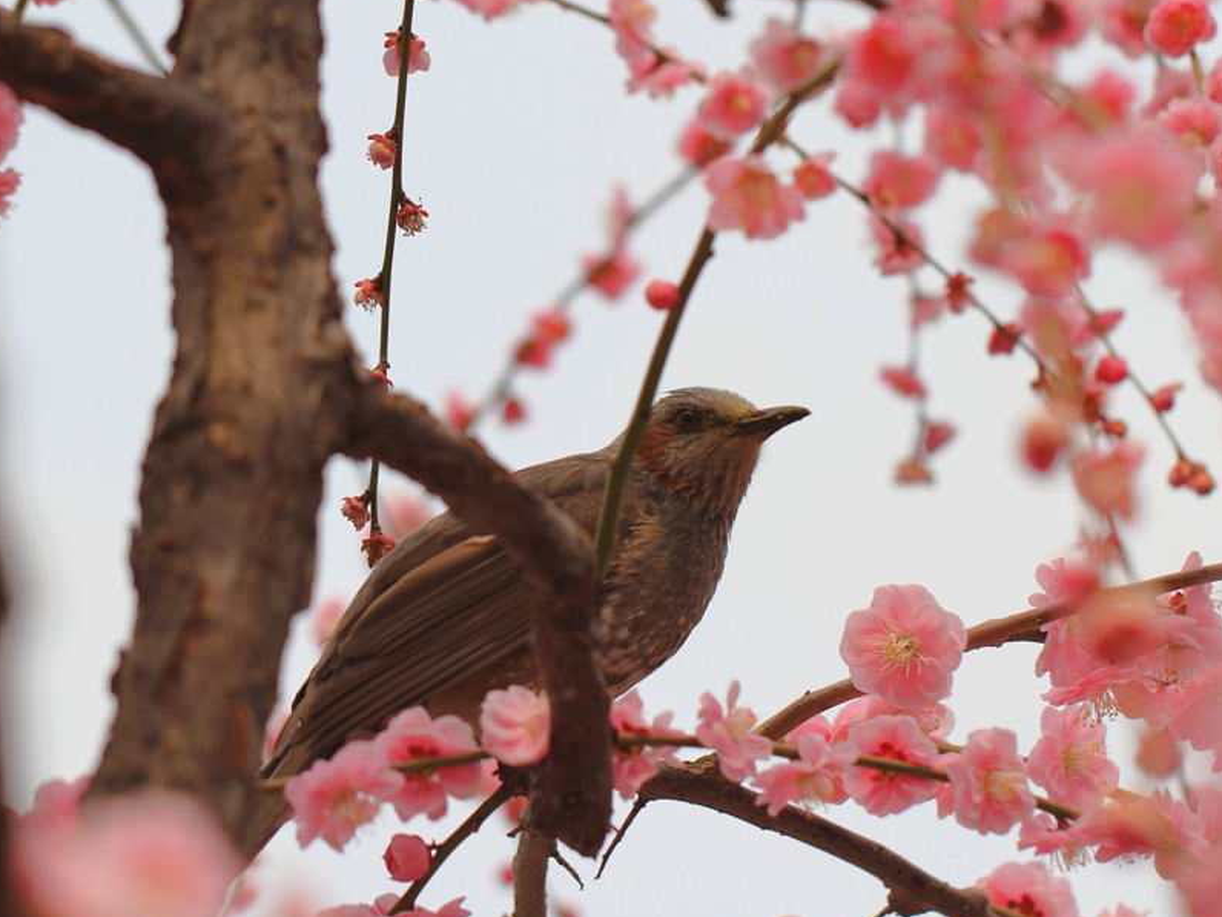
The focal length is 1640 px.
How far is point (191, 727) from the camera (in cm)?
31.3
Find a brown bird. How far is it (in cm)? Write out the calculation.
Pixel: (485, 601)
Endpoints: (244, 842), (806, 412)
Apparent size = sqrt((806 - 244)^2 + (842 - 412)^2) = 708 px
Actual size: about 24.5 cm
Depth = focal length * actual size / apparent size = 1640 * 24.5 / 708 = 56.8 cm
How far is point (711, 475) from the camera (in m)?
0.662
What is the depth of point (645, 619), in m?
0.587
